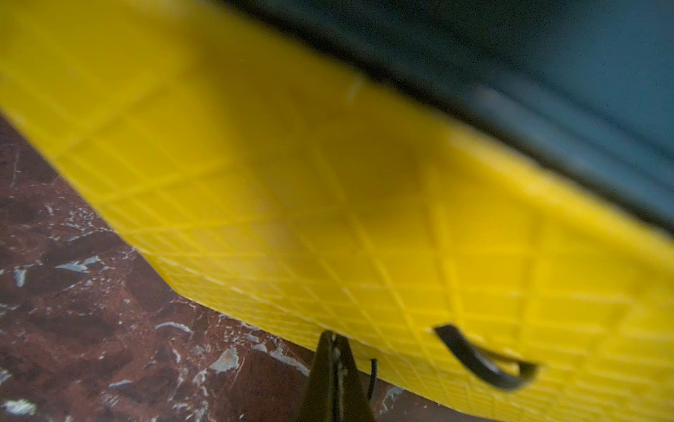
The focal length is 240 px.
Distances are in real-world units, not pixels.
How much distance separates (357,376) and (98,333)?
5.23 inches

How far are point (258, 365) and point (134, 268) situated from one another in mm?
87

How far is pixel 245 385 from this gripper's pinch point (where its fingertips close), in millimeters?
66

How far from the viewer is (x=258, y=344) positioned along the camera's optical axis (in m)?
0.136

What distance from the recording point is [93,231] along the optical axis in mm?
138

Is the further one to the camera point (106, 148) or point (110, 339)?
point (110, 339)

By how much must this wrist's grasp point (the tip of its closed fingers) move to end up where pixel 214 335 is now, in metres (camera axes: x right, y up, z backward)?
(-0.066, -0.016, -0.037)

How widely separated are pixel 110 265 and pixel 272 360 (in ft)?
0.341

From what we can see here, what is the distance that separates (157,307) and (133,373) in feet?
0.093

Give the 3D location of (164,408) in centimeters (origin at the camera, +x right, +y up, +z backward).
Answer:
(-7.9, -8.9, -11.2)

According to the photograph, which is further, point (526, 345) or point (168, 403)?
point (168, 403)

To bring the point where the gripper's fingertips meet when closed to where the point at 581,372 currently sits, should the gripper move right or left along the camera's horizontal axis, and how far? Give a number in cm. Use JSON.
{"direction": "right", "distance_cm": 4.9}

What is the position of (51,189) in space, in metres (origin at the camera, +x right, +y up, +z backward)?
(-0.168, 0.010, -0.141)

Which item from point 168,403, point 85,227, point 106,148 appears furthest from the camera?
point 85,227

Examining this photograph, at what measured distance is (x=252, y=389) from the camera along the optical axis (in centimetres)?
12.6

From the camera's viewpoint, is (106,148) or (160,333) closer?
(106,148)

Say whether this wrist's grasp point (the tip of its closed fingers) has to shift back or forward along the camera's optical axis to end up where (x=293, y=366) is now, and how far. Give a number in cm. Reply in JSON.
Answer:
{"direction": "forward", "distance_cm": 4.1}

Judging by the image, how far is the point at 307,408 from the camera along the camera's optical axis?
6.1 cm

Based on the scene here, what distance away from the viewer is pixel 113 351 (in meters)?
0.116

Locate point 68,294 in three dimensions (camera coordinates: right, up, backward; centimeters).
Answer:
(-13.4, -4.2, -12.1)

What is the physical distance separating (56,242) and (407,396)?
22.0 cm

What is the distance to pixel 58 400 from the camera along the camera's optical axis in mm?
103

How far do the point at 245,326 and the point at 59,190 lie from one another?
13.6 cm

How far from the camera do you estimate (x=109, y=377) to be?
0.365 ft

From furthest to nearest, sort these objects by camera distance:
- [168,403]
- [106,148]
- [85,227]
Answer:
1. [85,227]
2. [168,403]
3. [106,148]

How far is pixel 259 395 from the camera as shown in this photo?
0.125 metres

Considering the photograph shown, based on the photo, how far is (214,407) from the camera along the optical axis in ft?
0.386
